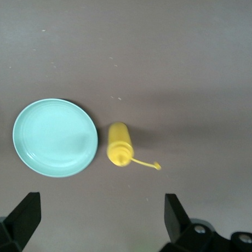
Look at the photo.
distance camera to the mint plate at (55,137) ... 52.3 centimetres
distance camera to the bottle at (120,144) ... 38.7 centimetres
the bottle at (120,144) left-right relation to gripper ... right
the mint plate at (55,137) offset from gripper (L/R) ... left: 14.2 centimetres
